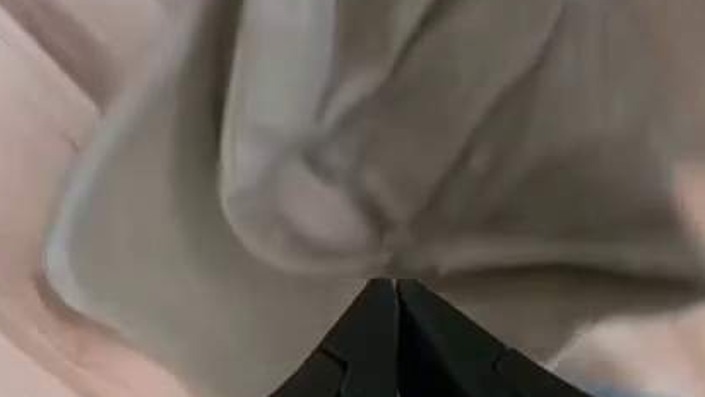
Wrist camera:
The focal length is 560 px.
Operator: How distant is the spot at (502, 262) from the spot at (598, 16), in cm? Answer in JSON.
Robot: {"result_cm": 10.0}
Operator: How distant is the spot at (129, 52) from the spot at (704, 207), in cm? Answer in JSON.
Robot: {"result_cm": 23.9}
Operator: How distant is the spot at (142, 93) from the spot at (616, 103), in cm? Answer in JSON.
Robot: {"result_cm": 17.9}
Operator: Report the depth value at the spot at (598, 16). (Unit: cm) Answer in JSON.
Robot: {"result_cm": 20.9}
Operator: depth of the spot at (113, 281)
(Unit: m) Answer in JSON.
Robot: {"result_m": 0.223}
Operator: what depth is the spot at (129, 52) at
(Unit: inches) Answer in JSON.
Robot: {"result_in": 8.0}
